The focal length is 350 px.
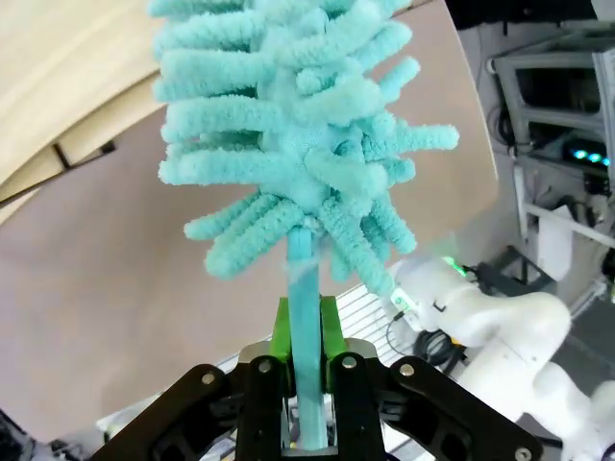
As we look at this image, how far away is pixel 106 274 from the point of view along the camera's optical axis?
0.484 meters

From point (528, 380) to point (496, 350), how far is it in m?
0.084

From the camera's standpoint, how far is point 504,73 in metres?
1.425

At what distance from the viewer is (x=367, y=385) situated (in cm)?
9.8

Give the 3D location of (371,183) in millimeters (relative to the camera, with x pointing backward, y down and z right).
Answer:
(-92, -14, 17)

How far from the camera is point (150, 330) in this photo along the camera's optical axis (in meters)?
0.535

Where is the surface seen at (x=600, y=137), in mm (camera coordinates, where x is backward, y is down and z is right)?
(-1429, -558, 1663)

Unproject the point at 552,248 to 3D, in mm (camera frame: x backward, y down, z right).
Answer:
(-1883, 82, 1583)

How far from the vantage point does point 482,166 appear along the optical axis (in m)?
0.610

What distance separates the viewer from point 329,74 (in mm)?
94

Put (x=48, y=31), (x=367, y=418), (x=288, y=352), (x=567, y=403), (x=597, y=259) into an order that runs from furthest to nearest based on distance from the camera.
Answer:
1. (x=597, y=259)
2. (x=567, y=403)
3. (x=48, y=31)
4. (x=288, y=352)
5. (x=367, y=418)

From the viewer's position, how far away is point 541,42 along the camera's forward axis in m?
1.409

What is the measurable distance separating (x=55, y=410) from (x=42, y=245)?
0.382 meters

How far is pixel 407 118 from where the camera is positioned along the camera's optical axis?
1.759 feet

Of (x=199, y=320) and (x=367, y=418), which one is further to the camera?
(x=199, y=320)

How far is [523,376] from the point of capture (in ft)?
1.548

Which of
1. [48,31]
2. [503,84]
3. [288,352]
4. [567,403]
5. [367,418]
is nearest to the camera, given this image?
[367,418]

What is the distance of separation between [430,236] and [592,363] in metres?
2.787

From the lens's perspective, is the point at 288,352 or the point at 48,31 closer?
the point at 288,352

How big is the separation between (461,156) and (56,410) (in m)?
0.963

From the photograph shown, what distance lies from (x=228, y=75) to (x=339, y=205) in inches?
2.07

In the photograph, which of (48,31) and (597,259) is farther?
(597,259)

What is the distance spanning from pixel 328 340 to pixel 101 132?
0.299m
